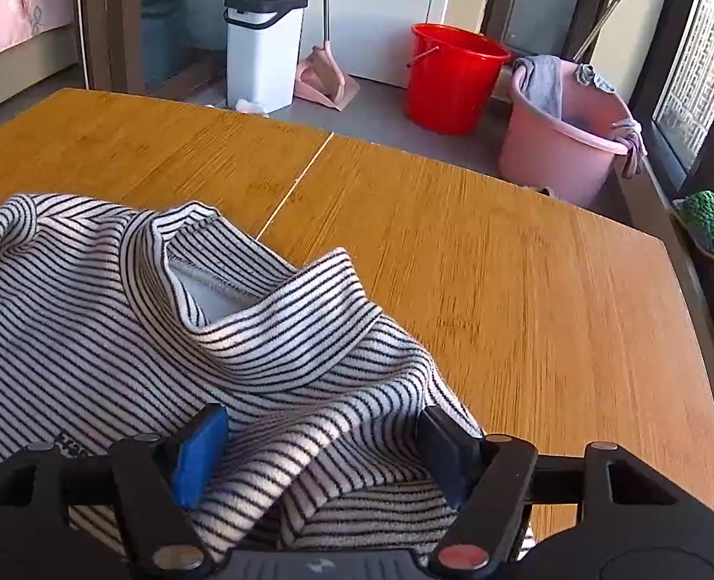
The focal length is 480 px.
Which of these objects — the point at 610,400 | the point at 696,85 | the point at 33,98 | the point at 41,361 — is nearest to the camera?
the point at 41,361

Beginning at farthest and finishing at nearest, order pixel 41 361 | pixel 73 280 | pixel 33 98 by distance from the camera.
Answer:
pixel 33 98
pixel 73 280
pixel 41 361

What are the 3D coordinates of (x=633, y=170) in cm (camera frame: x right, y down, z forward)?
(77.4, -33.3, 115.8)

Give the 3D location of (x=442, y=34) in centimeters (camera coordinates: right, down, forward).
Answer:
(31.6, -91.0, 153.2)

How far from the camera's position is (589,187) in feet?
4.108

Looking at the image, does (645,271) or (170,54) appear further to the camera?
(170,54)

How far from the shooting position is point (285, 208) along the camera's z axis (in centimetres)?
26.4

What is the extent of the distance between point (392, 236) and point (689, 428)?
19.4 cm

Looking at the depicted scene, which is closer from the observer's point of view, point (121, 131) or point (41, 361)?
point (41, 361)

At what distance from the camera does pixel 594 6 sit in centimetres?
136.3

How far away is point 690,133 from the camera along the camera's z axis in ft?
3.920

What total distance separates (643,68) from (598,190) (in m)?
0.679

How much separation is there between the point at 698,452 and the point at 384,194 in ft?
0.766

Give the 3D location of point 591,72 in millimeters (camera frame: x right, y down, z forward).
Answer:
(788, -719, 1353)

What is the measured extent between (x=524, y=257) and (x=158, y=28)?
150.6 cm

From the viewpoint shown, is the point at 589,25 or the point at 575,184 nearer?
the point at 575,184

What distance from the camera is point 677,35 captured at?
1.249 m

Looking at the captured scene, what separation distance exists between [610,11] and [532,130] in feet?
2.331

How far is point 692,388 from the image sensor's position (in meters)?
0.218

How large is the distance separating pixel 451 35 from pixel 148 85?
1.044m

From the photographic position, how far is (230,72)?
1371 mm

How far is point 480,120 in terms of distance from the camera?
159.3cm

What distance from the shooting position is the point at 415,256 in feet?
0.837
